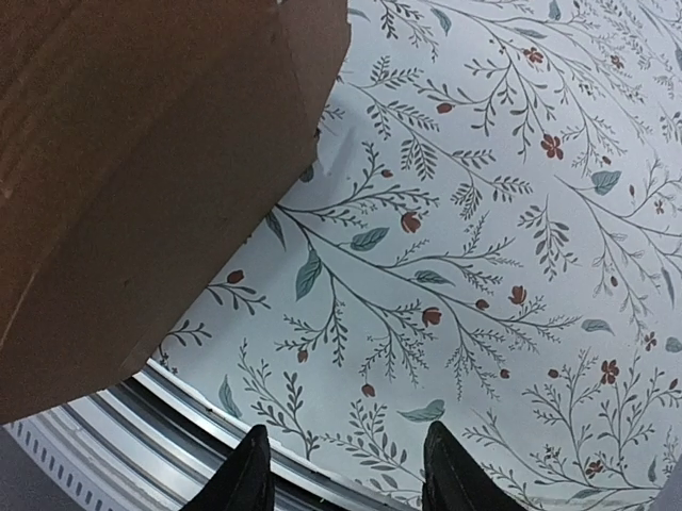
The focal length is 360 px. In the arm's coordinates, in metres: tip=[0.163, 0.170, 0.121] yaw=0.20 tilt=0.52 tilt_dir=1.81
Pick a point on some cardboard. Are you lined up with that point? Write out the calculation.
Cardboard: pixel (160, 117)
Spot straight below the gripper: (349, 361)
Gap right in the image ≈ -0.042 m
Gap up in the image ≈ 0.085 m
Image right, in the arm's axes = (cos(yaw), sin(yaw)) = (cos(0.20), sin(0.20)) = (0.980, 0.199)
Image up, in the arm's axes = (-sin(yaw), cos(yaw)) = (-0.199, 0.980)
Move = gap right × image right + gap up × image up = -0.042 × (0.980, 0.199) + 0.085 × (-0.199, 0.980) = (-0.058, 0.075) m
Target = tip + move = (0.163, 0.170) + (-0.058, 0.075) = (0.105, 0.245) m
Distance to move = √((-0.058)² + 0.075²) = 0.095 m
Lined up (within 0.02 m)? 0.095 ≥ 0.02, so no
